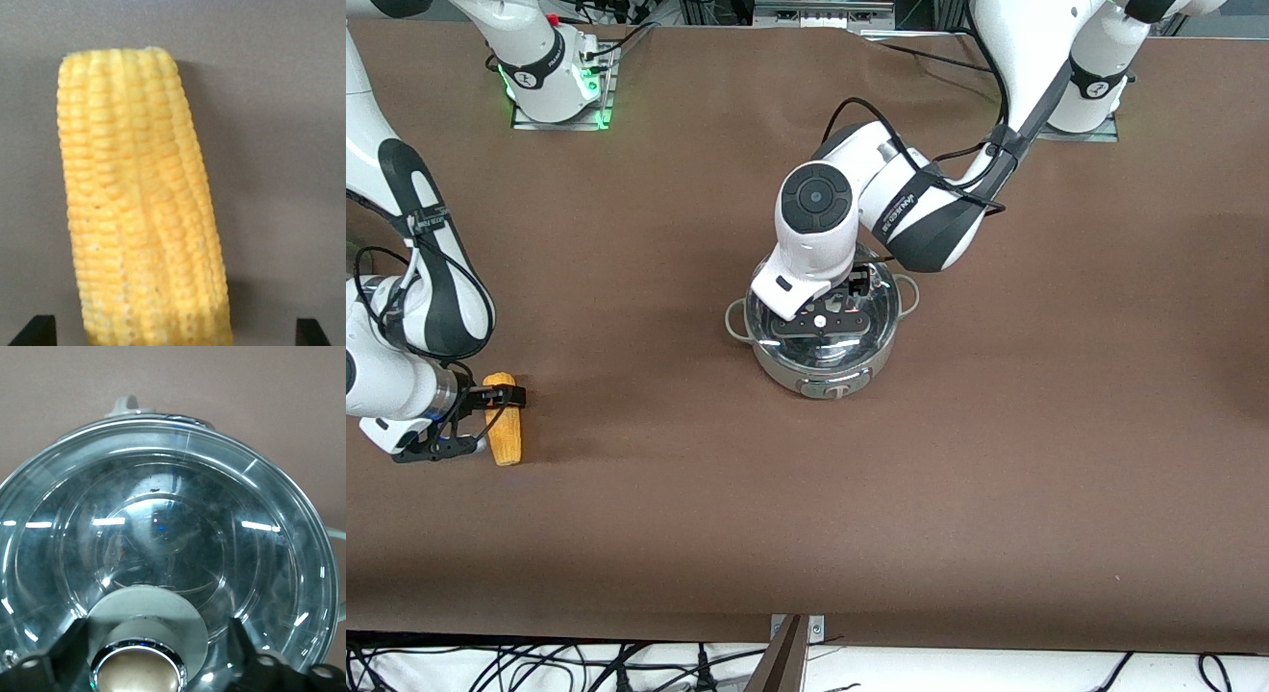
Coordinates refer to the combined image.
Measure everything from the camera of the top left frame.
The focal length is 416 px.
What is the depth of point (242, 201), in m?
0.159
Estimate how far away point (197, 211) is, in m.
0.123
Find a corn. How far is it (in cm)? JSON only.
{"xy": [142, 230], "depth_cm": 11.6}
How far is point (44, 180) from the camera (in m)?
0.161
